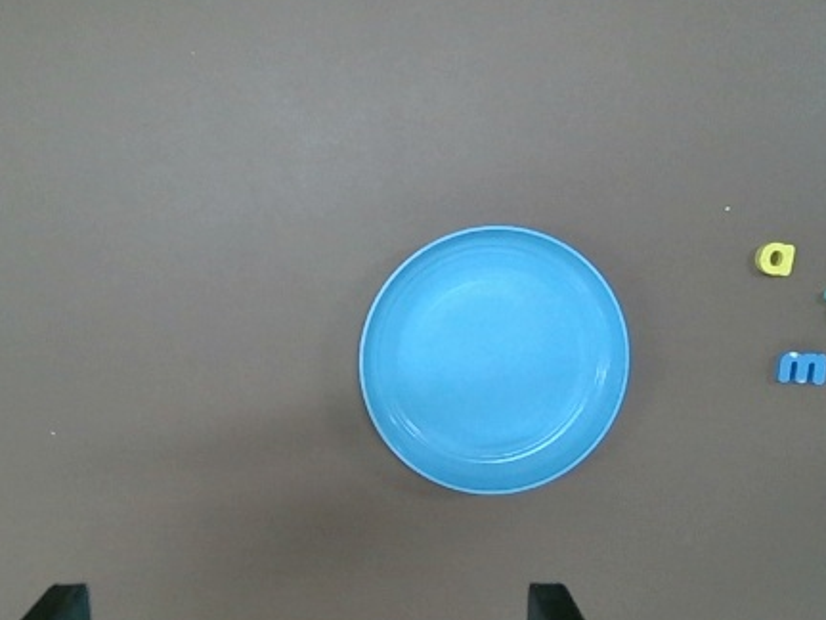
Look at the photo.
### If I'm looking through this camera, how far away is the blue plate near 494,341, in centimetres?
It's roughly 55.5 centimetres from the lens.

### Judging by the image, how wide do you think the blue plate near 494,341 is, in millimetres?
About 195 millimetres, judging by the image.

